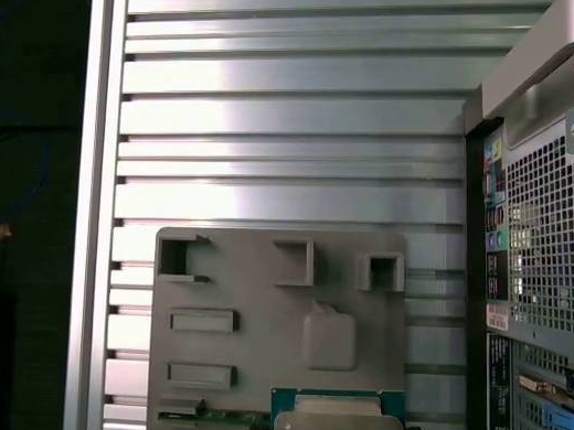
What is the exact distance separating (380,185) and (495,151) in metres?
0.094

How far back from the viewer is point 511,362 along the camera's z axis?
12.05 inches

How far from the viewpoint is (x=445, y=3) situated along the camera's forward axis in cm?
41.1

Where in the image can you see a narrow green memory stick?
[205,415]

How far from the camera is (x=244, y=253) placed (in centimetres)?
38.1

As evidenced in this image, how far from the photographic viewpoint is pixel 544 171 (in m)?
0.269

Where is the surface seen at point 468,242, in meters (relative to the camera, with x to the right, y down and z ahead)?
(0.146, 0.022, 0.356)

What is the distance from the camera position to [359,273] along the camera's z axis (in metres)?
0.362

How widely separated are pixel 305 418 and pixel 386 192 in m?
0.269

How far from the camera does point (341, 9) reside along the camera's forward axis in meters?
0.417

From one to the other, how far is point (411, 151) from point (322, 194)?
0.086m

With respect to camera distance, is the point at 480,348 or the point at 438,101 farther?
the point at 438,101

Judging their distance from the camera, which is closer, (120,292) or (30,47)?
(120,292)

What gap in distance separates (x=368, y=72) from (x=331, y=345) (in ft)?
0.879

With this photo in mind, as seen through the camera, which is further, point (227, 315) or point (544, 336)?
point (227, 315)

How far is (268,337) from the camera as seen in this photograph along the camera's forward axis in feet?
1.201

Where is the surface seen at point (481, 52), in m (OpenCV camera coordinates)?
(0.173, -0.144, 0.401)

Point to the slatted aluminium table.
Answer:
(279, 101)

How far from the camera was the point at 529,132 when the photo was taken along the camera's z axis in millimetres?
293
